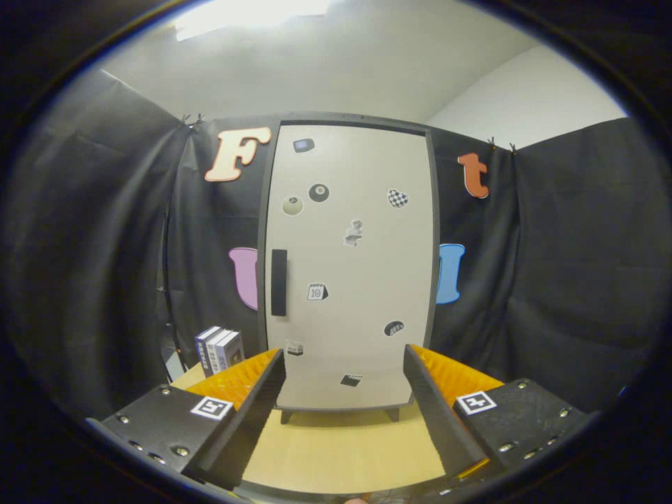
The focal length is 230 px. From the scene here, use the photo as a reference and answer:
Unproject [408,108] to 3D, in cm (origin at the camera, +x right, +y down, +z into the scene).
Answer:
(78.6, -187.9, 200.9)

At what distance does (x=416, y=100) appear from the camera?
183.6 centimetres

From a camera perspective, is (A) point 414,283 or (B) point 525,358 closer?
(A) point 414,283

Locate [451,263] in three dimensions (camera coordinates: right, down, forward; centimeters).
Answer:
(52.5, 5.6, 94.8)

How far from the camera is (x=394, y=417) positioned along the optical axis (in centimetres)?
51.8

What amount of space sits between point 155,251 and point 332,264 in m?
0.861

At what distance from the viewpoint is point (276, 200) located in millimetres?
438

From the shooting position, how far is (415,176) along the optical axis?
45.0 centimetres

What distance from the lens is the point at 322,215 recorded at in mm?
438

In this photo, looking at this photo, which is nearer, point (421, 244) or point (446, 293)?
point (421, 244)

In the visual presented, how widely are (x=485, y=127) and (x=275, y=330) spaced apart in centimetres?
199.1

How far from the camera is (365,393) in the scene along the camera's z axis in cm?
46.6

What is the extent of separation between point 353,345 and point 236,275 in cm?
61.6

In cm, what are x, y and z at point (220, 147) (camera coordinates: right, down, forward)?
(-53.6, -55.9, 86.4)

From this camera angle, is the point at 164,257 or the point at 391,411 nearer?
the point at 391,411

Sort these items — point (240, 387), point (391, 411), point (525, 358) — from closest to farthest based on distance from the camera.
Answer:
point (240, 387)
point (391, 411)
point (525, 358)

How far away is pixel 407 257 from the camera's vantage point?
0.444m

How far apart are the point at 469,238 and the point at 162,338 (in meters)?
1.587

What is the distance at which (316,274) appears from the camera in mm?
438

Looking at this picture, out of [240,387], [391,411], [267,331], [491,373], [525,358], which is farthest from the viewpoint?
[491,373]

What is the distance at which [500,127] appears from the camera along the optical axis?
42.24 inches

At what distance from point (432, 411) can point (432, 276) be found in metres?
0.404

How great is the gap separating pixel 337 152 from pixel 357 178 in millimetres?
81
